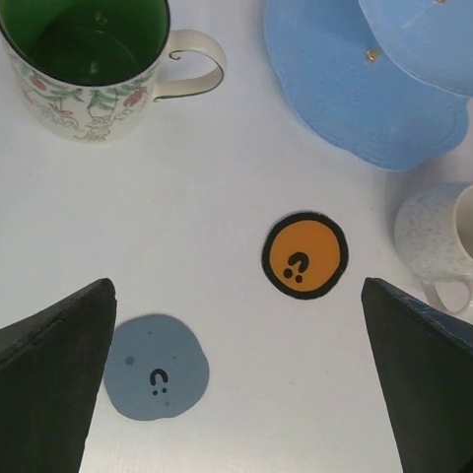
Would the cream mug near 454,231 be in the half of this photo touching the neighbouring image if the neighbour went on the left?
[a] no
[b] yes
a

If I flick the green mug near 86,46 sideways toward whichever left-or-right border of the image is farthest, does it go right or left?
[a] left
[b] right
b

